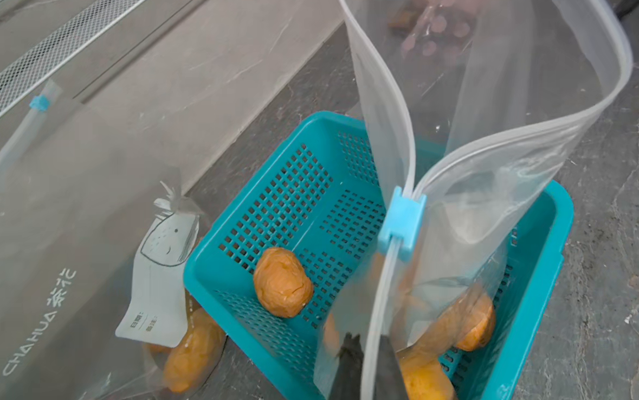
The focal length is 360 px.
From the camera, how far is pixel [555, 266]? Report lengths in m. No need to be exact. 0.26 m.
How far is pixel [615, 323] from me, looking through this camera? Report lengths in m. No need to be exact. 0.31 m.
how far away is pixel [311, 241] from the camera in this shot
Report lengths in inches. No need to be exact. 20 in.
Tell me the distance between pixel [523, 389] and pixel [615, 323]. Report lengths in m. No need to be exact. 0.10 m.
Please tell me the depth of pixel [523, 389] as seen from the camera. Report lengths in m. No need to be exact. 0.32 m.
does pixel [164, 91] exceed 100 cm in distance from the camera No.
